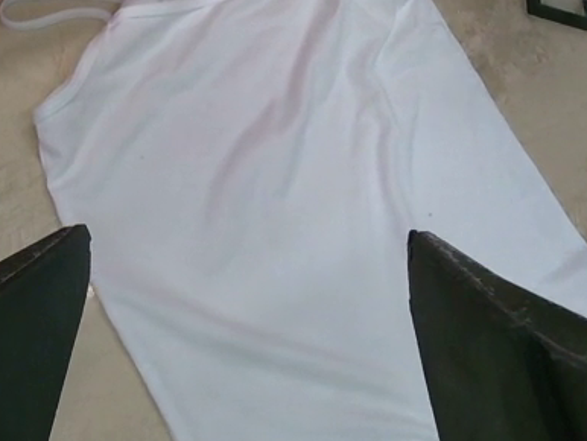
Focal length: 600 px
The fabric seen at 277,110 has a depth from the camera of 0.399 meters.
